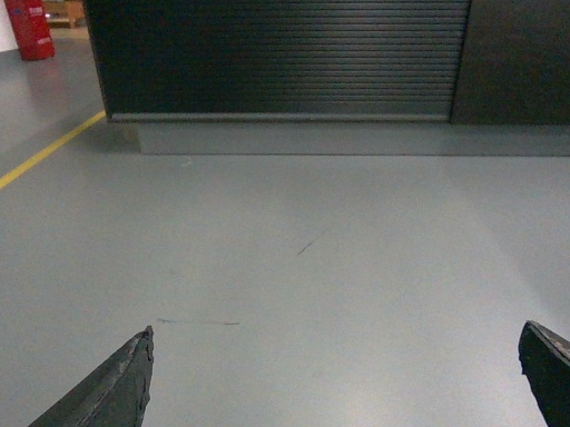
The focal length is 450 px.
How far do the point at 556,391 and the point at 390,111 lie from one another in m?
1.700

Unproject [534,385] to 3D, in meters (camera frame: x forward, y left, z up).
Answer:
(0.088, -0.051, -0.035)

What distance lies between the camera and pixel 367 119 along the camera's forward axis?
5.618 ft

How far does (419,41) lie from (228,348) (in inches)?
49.76

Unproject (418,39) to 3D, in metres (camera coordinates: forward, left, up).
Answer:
(1.583, -0.463, 0.606)

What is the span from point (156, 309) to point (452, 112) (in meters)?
1.285

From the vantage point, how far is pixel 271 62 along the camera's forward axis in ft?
5.393

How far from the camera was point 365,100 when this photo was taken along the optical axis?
1683 millimetres

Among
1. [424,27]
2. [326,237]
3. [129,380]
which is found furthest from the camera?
[424,27]

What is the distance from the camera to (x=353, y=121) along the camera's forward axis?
1.736 metres

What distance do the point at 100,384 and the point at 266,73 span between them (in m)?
1.671

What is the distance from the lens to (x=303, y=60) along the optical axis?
5.361 feet

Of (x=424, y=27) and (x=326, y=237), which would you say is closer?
(x=326, y=237)

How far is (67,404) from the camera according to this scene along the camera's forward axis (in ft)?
0.241

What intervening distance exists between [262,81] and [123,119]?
0.548 metres

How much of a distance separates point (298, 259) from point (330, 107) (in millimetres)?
761

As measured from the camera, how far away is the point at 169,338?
2.972ft

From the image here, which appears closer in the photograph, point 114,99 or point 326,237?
point 326,237

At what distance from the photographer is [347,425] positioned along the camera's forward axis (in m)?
0.721

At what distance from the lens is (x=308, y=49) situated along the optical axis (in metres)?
1.616

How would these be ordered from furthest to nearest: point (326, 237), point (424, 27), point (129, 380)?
point (424, 27) > point (326, 237) > point (129, 380)

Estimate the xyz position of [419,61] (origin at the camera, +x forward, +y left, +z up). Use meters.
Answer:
(1.613, -0.477, 0.540)
